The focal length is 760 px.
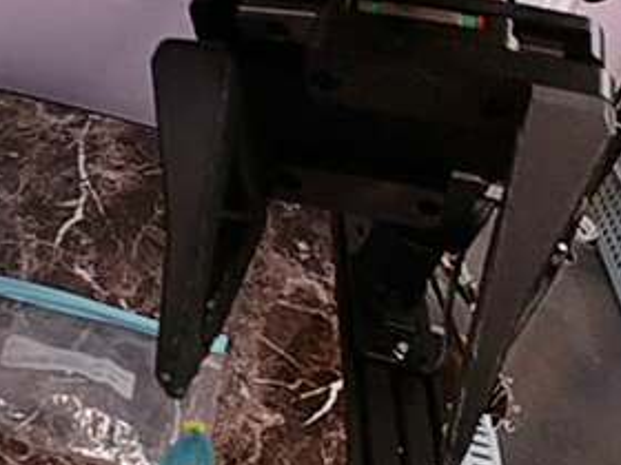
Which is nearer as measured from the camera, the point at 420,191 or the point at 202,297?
the point at 202,297

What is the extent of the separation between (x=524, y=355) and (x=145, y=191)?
0.357m

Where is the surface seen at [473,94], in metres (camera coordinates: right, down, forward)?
(0.037, -0.031, 0.167)

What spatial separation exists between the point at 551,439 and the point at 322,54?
49.7cm

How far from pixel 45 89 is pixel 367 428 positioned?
48.8 cm

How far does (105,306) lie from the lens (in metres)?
0.495

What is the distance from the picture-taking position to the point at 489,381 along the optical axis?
0.151 meters

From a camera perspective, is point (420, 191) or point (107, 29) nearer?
point (420, 191)

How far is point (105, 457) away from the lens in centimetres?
40.8

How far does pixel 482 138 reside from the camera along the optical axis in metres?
0.195

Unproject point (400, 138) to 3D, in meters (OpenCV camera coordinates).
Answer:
(0.024, -0.025, 0.202)

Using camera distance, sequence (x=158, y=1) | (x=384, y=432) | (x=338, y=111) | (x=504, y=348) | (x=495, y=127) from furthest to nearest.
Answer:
(x=158, y=1) > (x=384, y=432) > (x=338, y=111) > (x=495, y=127) > (x=504, y=348)

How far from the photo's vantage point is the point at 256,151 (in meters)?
0.204

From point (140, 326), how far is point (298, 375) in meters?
0.115

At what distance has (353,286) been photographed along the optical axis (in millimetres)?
616

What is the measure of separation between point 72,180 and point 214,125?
46.8 cm

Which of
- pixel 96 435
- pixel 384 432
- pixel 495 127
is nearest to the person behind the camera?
pixel 495 127

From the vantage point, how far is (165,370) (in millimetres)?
162

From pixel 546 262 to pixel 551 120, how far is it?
3.0 cm

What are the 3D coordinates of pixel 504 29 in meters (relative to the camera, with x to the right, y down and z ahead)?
(0.045, -0.046, 0.167)

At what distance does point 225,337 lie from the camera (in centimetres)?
52.3

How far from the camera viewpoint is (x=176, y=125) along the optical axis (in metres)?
0.168

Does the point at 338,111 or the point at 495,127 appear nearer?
the point at 495,127
